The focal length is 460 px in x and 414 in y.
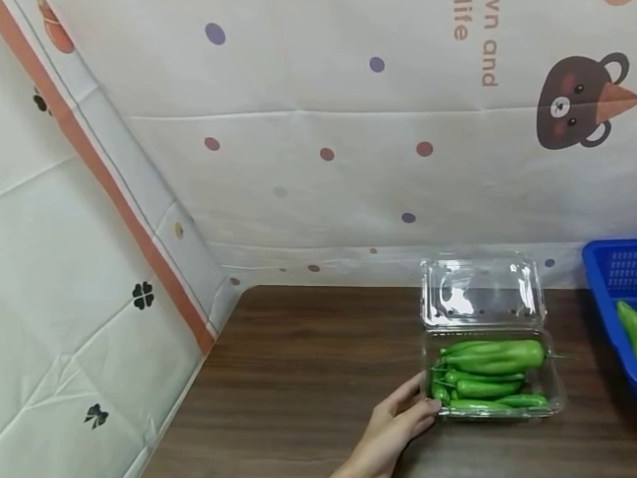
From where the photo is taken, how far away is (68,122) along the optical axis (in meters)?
0.500

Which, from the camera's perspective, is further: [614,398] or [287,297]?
[287,297]

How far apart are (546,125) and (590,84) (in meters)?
0.064

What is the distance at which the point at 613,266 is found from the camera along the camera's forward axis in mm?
600

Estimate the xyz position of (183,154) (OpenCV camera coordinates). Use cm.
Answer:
(-16.5, -12.0, 62.0)

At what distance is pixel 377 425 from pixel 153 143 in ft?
1.510

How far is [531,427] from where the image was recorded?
0.522 m

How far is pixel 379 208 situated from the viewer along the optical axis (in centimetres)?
62.4

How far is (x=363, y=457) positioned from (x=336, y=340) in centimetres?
26.9

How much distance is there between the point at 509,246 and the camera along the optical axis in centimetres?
64.1

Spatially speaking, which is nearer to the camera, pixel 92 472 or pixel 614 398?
pixel 614 398

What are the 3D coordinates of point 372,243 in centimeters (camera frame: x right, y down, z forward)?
(8.2, 0.8, 68.4)

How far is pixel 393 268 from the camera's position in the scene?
2.386ft

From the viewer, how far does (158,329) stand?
668 millimetres

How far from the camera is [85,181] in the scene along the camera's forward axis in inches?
20.48

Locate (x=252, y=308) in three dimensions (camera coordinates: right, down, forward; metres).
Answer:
(-0.105, 0.128, 0.802)

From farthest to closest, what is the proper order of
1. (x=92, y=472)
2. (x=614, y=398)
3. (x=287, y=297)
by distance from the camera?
(x=287, y=297) → (x=92, y=472) → (x=614, y=398)

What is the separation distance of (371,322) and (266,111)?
403mm

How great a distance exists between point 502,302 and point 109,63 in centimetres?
58.4

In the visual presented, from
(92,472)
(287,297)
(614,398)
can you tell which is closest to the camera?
(614,398)

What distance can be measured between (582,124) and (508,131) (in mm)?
82

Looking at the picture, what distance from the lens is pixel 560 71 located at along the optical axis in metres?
0.415
